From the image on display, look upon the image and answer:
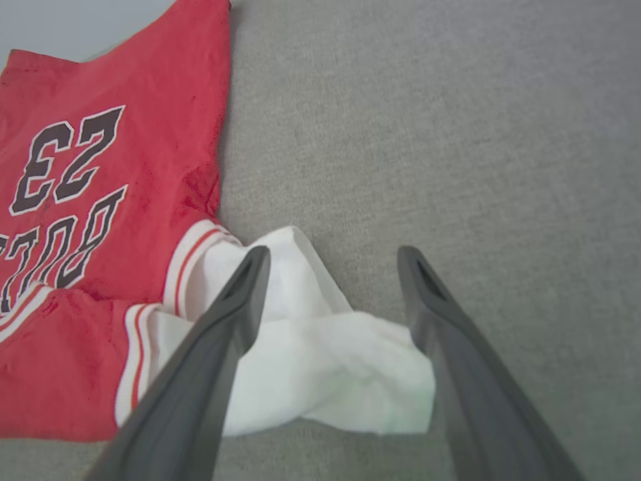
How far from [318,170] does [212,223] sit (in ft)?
0.20

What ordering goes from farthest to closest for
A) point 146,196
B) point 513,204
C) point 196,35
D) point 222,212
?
point 196,35
point 146,196
point 222,212
point 513,204

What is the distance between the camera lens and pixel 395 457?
0.382ft

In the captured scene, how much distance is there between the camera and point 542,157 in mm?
139

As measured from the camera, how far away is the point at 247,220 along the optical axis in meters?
0.17

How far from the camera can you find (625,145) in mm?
130

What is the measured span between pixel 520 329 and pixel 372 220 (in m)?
0.07

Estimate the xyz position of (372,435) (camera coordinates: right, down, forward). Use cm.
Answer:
(2.0, 7.4, 12.1)

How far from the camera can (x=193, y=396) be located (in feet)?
0.21

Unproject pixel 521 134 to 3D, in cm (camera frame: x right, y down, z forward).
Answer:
(9.4, -4.9, 14.7)

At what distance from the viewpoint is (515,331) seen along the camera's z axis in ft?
0.39

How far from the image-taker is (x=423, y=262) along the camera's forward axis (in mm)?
94

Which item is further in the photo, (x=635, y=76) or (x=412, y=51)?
(x=412, y=51)

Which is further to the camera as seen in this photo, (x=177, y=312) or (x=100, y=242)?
(x=100, y=242)

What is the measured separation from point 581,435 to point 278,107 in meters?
0.21

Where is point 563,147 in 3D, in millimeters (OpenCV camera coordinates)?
(108, -41, 138)

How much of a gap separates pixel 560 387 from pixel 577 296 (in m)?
0.03

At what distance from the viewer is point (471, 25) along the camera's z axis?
18.8 cm

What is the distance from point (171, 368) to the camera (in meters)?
0.07

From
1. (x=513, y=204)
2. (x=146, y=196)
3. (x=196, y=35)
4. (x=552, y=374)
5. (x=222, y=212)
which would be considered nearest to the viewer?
(x=552, y=374)

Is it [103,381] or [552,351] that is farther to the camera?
[103,381]

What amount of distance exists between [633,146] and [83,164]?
0.33 meters
